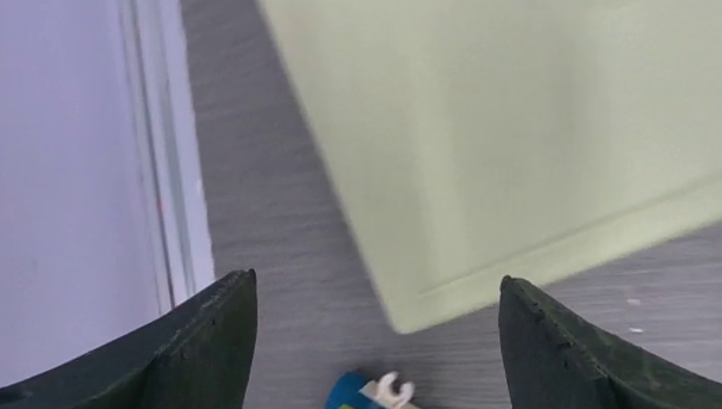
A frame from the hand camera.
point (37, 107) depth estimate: 37.9 cm
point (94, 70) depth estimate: 42.4 cm
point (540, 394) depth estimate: 10.7 cm
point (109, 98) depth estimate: 43.4 cm
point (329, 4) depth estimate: 25.7 cm
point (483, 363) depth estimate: 32.3 cm
